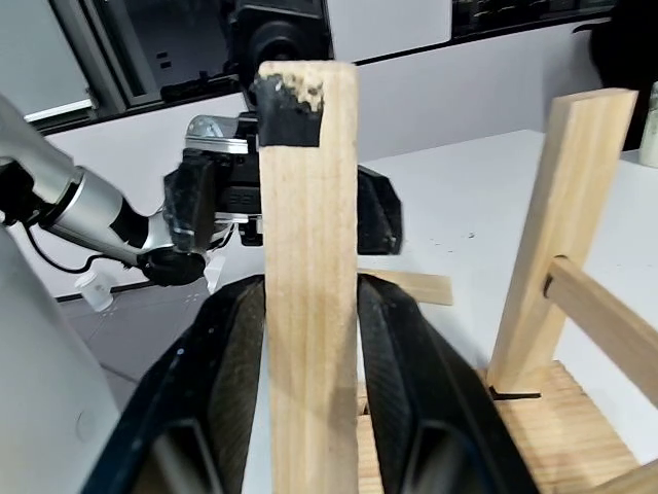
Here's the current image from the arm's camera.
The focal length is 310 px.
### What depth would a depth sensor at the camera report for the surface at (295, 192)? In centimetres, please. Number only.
9.1

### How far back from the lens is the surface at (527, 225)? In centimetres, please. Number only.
20.0

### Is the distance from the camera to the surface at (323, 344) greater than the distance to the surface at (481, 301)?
Nope

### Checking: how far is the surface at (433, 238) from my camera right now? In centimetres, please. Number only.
47.5

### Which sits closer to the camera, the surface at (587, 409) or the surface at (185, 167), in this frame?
surface at (185, 167)

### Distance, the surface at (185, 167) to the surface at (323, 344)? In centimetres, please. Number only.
9.4

